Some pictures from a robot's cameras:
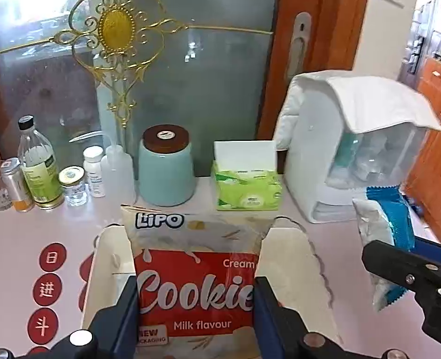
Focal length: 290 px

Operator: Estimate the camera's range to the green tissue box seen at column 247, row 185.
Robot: 54.2 centimeters.
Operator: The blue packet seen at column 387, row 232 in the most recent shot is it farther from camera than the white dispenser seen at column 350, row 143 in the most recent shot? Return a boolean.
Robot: False
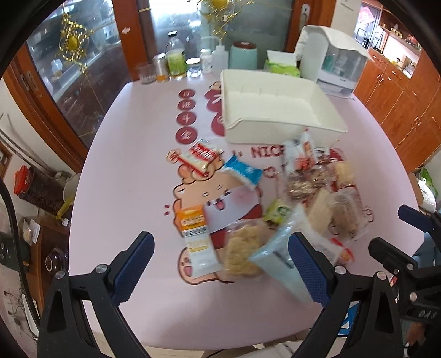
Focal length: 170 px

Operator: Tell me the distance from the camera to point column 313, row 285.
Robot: 6.7 centimeters.
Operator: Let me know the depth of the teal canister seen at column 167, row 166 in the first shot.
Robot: 49.9 centimeters.
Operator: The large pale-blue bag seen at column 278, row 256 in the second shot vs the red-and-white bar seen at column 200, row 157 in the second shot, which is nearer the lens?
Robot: The large pale-blue bag.
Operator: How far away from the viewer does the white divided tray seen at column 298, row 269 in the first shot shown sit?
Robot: 42.5 centimeters.
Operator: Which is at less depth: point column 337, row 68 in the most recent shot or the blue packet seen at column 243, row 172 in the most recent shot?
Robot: The blue packet seen at column 243, row 172 in the most recent shot.
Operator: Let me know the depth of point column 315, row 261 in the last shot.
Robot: 7.3 centimeters.
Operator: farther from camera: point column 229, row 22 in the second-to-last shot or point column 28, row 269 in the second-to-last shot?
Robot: Point column 229, row 22 in the second-to-last shot.
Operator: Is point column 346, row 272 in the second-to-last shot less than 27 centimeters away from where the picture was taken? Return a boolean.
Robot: False
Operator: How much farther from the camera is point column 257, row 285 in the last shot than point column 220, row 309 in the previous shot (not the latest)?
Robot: 14.8 centimeters.
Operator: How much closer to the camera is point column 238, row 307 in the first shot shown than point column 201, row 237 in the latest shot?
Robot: 16.7 centimeters.
